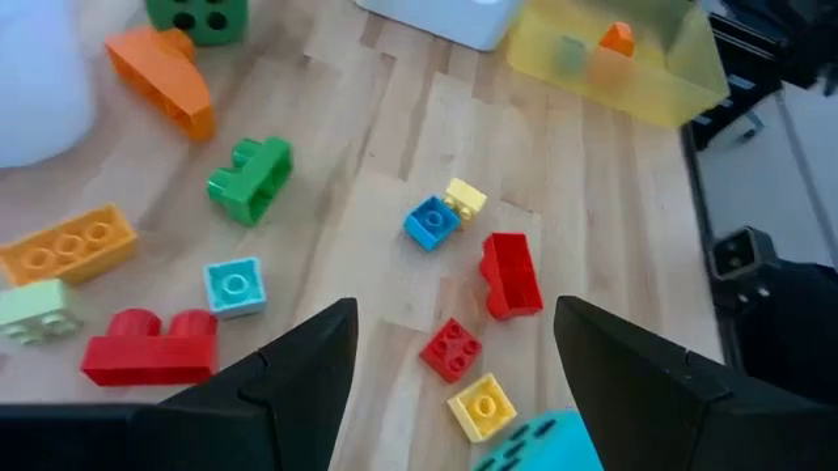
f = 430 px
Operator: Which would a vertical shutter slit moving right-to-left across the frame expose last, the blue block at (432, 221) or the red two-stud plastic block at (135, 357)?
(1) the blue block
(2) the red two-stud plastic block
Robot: (2) the red two-stud plastic block
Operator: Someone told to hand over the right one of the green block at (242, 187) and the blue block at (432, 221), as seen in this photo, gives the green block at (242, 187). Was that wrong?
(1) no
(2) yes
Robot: (2) yes
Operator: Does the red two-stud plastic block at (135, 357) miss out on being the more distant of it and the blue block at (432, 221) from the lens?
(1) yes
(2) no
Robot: (1) yes
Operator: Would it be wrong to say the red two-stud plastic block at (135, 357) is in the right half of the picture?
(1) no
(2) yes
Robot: (2) yes
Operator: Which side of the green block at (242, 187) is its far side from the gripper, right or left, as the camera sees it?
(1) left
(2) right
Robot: (1) left
